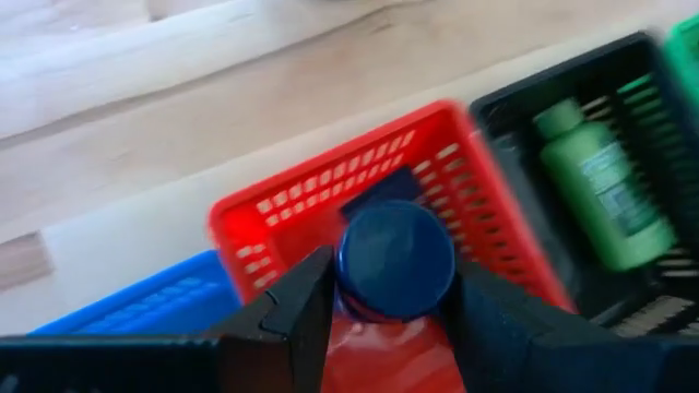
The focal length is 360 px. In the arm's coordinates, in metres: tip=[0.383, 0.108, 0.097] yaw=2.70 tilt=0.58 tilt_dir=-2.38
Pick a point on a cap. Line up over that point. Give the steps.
Cap: pixel (397, 266)
Where the gripper would land: (385, 261)
Error right in the picture ≈ -0.006 m (measured in the arm's xy plane; from this camera angle, the point appears right of the landing spot)
Error up in the picture ≈ -0.002 m
Picture right, in the arm's axes = (cos(yaw), sin(yaw)) = (cos(2.70), sin(2.70)) = (-0.904, 0.427)
Picture up, in the arm's axes = (-sin(yaw), cos(yaw)) = (-0.427, -0.904)
Move = error right * picture right + error up * picture up = -0.006 * (-0.904, 0.427) + (-0.002) * (-0.427, -0.904) = (0.006, -0.001) m
Target = tip + move = (0.383, 0.108) + (0.006, -0.001) = (0.389, 0.107) m
Distance to move = sqrt(0.006^2 + (-0.001)^2) = 0.006 m
Already lined up (within 0.02 m)? 0.006 < 0.02, so yes
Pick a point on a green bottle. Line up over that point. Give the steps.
Green bottle: pixel (625, 225)
Where the gripper would land: (385, 261)
Error right in the picture ≈ 0.157 m
Error up in the picture ≈ 0.020 m
Picture right, in the arm's axes = (cos(yaw), sin(yaw)) = (cos(2.70), sin(2.70)) = (-0.904, 0.427)
Picture up, in the arm's axes = (-sin(yaw), cos(yaw)) = (-0.427, -0.904)
Move = error right * picture right + error up * picture up = 0.157 * (-0.904, 0.427) + 0.020 * (-0.427, -0.904) = (-0.150, 0.049) m
Target = tip + move = (0.383, 0.108) + (-0.150, 0.049) = (0.233, 0.157) m
Distance to move = sqrt((-0.150)^2 + 0.049^2) = 0.158 m
Already lined up (within 0.02 m)? 0.158 >= 0.02, so no
